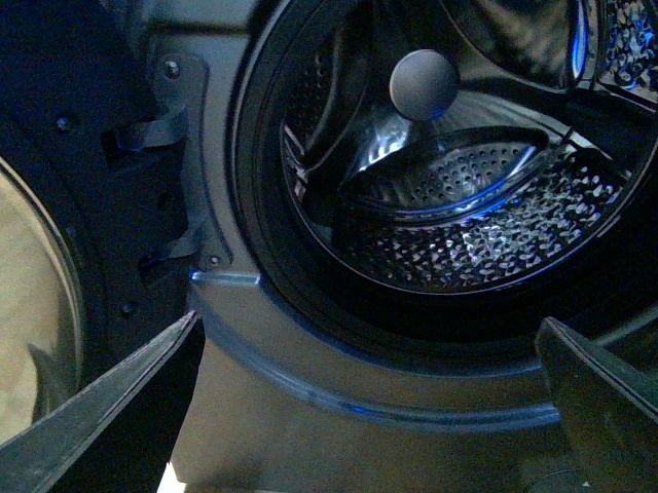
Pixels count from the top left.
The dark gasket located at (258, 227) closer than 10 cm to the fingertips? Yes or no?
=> No
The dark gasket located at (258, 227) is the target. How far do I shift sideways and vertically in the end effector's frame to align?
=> Left by 6.5 cm, down by 7.8 cm
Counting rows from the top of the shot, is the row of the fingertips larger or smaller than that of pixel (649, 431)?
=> Smaller
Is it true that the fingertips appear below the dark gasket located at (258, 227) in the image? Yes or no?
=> Yes
